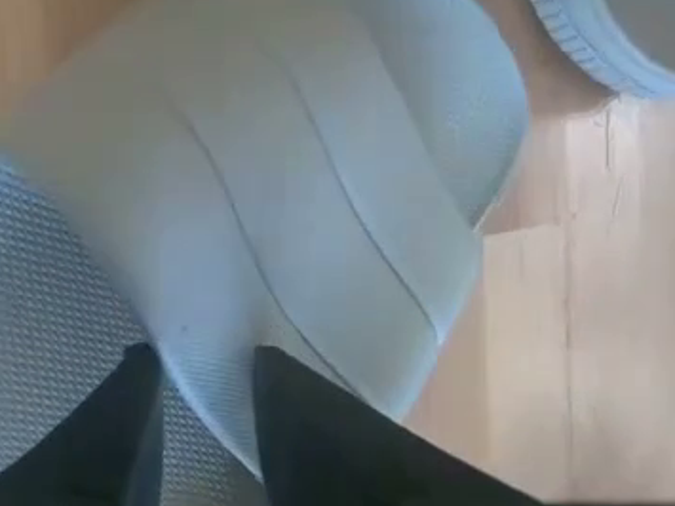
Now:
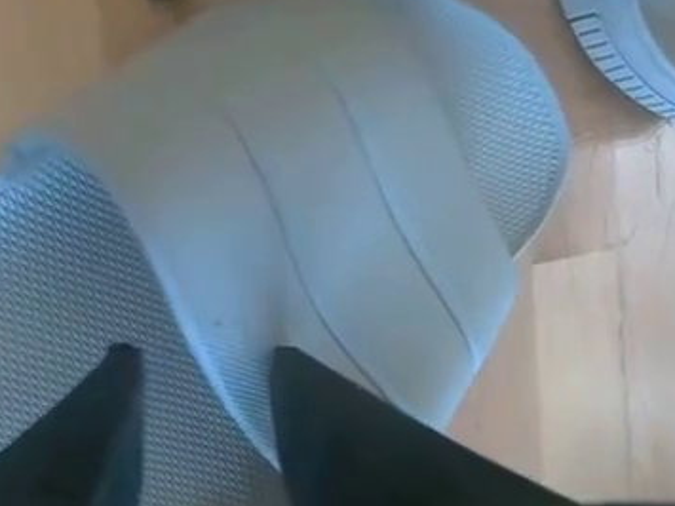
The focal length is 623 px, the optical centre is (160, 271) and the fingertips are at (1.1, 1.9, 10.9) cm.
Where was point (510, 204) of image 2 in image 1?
[466, 183]
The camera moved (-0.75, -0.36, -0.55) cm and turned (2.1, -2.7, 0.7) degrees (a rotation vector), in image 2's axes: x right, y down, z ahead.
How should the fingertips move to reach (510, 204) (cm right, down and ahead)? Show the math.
In image 1: (466, 183)
Lens distortion: small
With the camera's turn undone = (466, 183) rotated by (-2.1, 2.7, -0.7) degrees = (501, 200)
Shift in x = 501 − 510 = -9 px, too small to triangulate
Depth by eye ≈ 14.6 cm
Right of the camera = (x − centre x) × depth ÷ focal length = (510 − 160) × 14.6 ÷ 623 = 8.2 cm
Down from the camera = (y − centre y) × depth ÷ focal length = (204 − 271) × 14.6 ÷ 623 = -1.6 cm
Offset = (right, down, depth) − fingertips = (8.2, -1.6, 14.6) − (1.1, 1.9, 10.9) = (7.1, -3.5, 3.7) cm
Would the fingertips close on that exact spot? no
